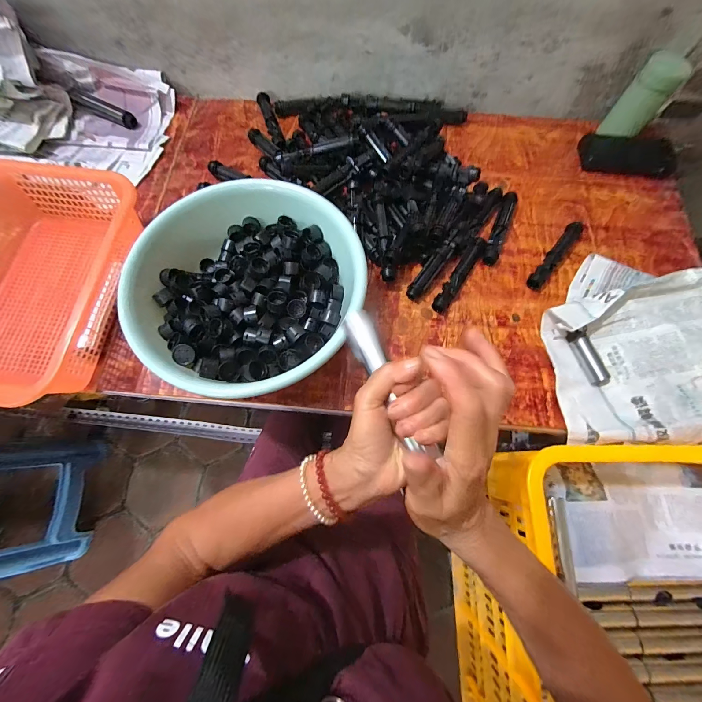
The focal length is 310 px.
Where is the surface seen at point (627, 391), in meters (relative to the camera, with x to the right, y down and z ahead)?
(0.386, 0.057, 0.434)

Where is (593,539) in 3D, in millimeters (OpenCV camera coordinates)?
(321, 250, 414)

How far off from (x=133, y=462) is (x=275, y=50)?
3.828ft

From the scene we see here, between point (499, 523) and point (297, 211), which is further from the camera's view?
point (297, 211)

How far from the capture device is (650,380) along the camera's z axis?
1.419 ft

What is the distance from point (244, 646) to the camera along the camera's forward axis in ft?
0.59

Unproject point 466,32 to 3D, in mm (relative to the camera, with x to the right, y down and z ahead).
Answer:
(195, -539, 528)

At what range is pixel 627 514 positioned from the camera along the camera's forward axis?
42.9 centimetres

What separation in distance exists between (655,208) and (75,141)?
3.549ft

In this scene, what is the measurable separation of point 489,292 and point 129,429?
3.702 feet

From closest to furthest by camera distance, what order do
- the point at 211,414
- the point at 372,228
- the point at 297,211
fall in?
the point at 297,211 → the point at 372,228 → the point at 211,414

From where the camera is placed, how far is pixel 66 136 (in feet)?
1.97

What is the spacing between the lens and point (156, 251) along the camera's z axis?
41.0 cm

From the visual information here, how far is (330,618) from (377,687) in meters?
0.09

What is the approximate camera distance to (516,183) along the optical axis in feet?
1.88

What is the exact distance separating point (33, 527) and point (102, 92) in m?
1.35

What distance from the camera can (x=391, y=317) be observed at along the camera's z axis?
479 millimetres

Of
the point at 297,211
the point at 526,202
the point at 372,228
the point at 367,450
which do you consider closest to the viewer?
the point at 367,450

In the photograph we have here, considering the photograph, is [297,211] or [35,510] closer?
[297,211]

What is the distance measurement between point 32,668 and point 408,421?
25.7 cm

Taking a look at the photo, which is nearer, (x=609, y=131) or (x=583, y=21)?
(x=583, y=21)

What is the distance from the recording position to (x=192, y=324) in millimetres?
397

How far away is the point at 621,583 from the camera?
1.315 feet
